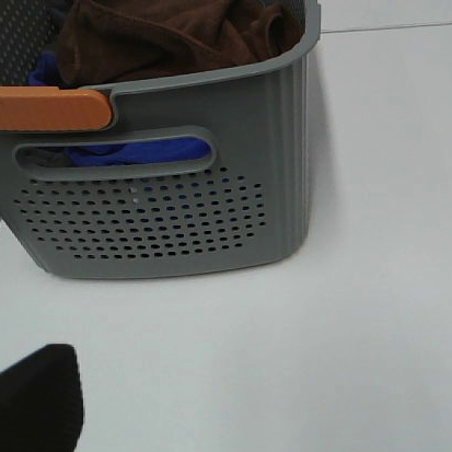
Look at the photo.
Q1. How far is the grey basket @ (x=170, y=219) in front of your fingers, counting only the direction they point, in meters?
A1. Around 0.260 m

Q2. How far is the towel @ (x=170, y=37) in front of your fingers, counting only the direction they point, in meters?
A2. Around 0.359 m

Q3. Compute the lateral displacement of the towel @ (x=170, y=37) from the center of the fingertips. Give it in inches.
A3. Left by 3.8 in

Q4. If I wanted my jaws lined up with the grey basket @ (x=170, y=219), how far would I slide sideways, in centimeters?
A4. Left by 8.6 cm

